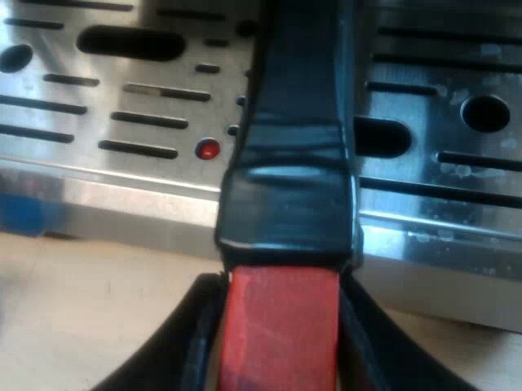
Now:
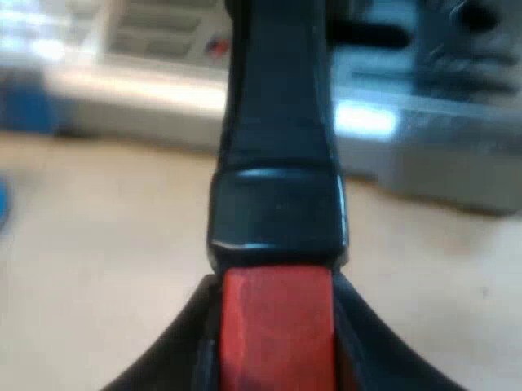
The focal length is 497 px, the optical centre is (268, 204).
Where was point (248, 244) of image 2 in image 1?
moved
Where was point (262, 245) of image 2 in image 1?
moved
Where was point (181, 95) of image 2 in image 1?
[172, 204]
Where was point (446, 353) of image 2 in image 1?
out of view
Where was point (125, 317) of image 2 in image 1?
out of view
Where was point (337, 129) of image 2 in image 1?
hidden
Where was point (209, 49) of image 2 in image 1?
[202, 152]
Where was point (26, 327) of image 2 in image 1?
out of view
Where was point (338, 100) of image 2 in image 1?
hidden
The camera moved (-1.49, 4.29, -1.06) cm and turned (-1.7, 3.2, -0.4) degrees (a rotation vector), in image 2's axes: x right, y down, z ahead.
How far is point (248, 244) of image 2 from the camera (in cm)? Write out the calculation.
In image 1: it moved, so can't triangulate
Estimated depth ≈ 9.8 cm
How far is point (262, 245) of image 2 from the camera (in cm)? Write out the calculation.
In image 1: it moved, so can't triangulate
Estimated depth ≈ 9.8 cm
